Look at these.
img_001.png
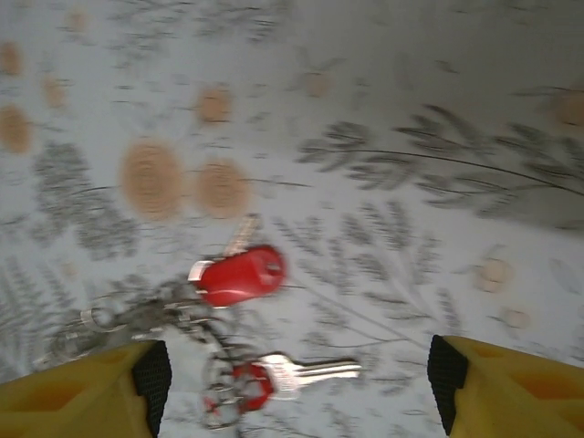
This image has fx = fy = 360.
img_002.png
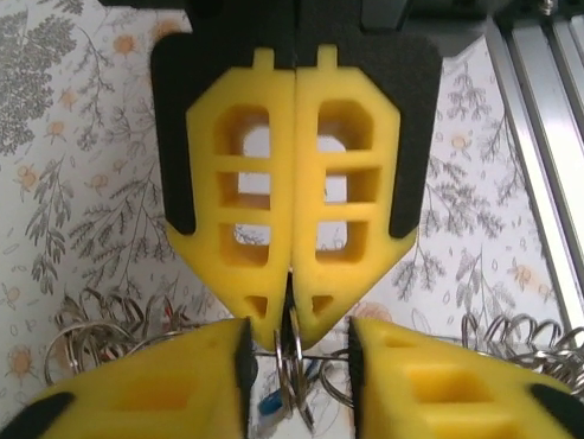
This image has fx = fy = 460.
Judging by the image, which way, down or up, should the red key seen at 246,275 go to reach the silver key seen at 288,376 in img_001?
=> Down.
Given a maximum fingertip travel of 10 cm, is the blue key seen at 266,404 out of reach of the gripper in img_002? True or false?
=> True.
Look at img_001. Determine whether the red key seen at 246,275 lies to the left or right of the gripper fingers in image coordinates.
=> Left.
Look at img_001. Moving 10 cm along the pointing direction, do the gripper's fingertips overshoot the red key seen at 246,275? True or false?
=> True.
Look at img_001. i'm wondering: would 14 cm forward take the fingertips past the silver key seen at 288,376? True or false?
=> True.
